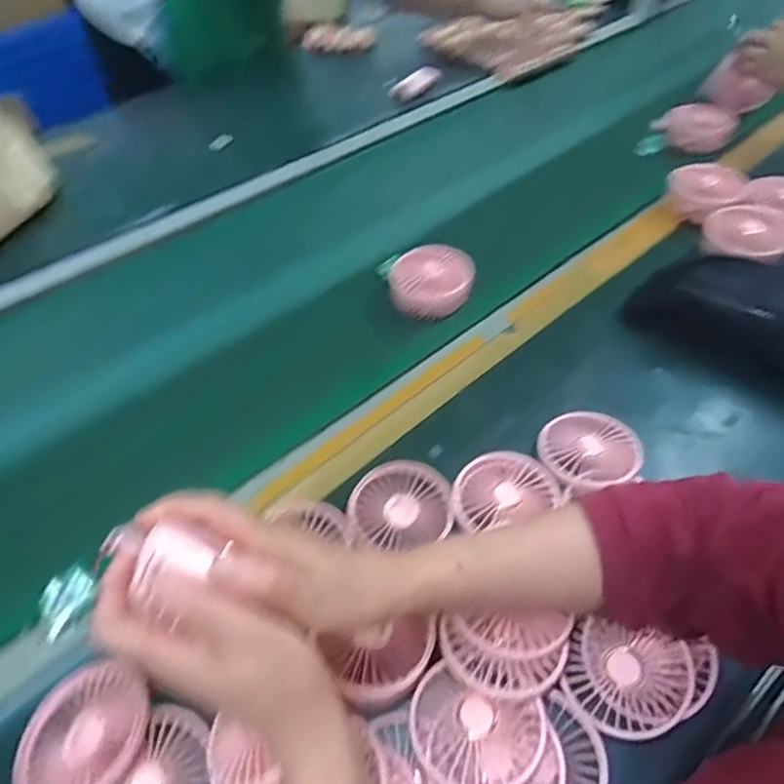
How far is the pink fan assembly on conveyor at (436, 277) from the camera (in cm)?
67.7
